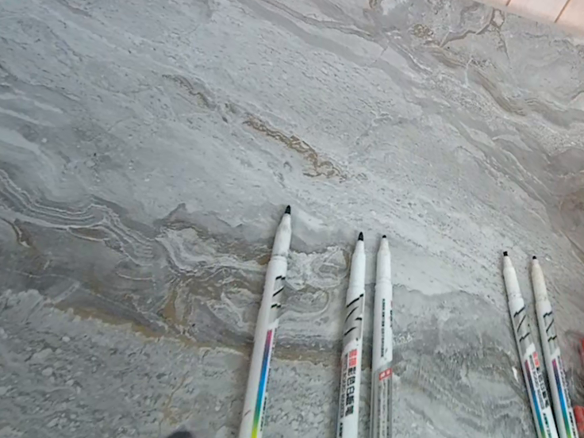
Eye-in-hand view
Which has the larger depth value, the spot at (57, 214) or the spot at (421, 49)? The spot at (421, 49).
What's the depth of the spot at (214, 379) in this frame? 27.6cm.
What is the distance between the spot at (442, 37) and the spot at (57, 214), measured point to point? 30.5cm.
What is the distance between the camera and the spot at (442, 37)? 44.2cm.
